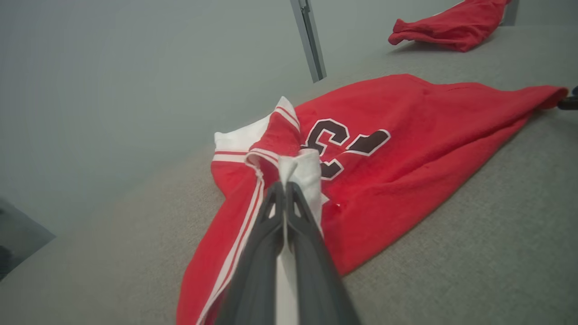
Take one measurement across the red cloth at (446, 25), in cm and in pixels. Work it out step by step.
Real size: about 16.1 cm
Endpoints: (394, 25), (497, 25)
Apparent size = 497 - 394 = 103 px
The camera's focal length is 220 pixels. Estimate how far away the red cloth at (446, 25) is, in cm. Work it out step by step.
Depth = focal length * real size / apparent size = 220 * 16.1 / 103 = 34.4 cm
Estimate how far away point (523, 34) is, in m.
0.322
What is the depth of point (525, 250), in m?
0.133
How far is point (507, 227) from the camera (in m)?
0.144
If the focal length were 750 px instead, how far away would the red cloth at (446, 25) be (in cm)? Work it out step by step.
Depth = focal length * real size / apparent size = 750 * 16.1 / 103 = 117.2 cm
